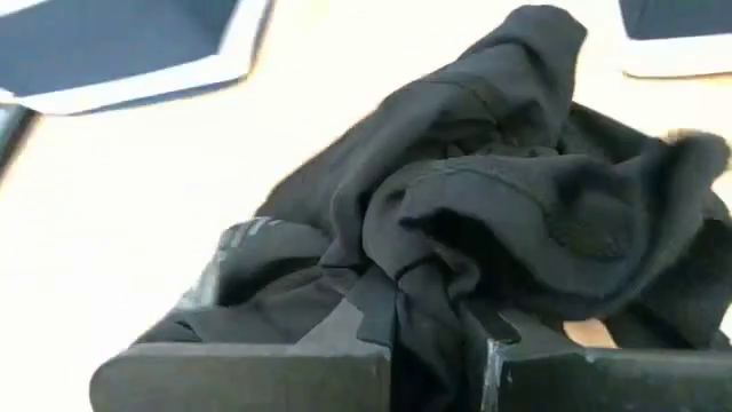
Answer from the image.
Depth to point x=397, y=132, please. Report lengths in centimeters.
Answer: I'd estimate 10.1 cm.
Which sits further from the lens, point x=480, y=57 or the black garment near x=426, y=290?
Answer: That would be point x=480, y=57.
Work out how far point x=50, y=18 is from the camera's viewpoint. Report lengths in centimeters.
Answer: It's roughly 22.6 cm from the lens.
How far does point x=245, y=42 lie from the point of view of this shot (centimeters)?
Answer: I'd estimate 27.6 cm.
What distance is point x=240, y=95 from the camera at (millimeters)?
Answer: Roughly 269 mm.
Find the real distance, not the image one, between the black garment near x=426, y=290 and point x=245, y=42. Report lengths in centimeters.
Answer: 26.5 cm or so.
